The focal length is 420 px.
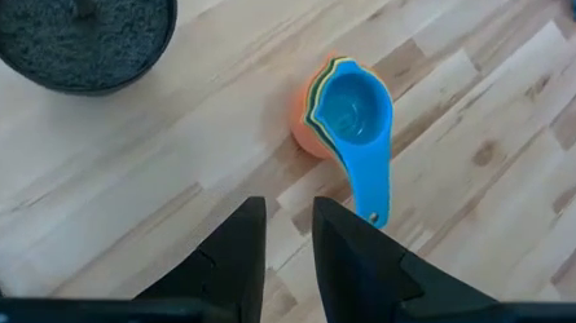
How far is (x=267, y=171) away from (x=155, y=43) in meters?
0.158

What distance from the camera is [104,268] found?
330 mm

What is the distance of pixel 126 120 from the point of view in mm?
346

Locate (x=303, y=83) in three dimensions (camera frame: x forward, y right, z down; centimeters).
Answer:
(40.7, 1.4, -7.6)

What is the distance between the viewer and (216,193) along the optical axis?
368 millimetres

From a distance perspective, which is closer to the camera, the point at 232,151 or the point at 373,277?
the point at 373,277

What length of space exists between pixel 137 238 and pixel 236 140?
0.120 meters

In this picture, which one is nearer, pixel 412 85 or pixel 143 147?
pixel 143 147

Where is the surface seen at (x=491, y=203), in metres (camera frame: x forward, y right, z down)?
(0.474, 0.219, 0.045)

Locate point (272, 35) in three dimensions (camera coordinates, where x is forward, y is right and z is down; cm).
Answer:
(40.0, -1.6, -12.2)

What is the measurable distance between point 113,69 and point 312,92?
0.511 ft

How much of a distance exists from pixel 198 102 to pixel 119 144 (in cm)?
7.7

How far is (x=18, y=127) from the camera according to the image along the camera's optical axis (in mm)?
316

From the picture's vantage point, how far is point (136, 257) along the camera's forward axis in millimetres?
340

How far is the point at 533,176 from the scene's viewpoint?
49.9 centimetres

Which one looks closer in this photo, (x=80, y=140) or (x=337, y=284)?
(x=337, y=284)

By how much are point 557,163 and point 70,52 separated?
52.6 cm

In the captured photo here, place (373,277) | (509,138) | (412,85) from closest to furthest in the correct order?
(373,277)
(412,85)
(509,138)

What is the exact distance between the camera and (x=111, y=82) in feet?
0.869

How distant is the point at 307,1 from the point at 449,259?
0.985ft

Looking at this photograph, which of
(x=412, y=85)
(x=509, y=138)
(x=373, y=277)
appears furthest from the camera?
(x=509, y=138)

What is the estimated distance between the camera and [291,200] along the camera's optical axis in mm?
392

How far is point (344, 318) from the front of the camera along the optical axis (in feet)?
0.270
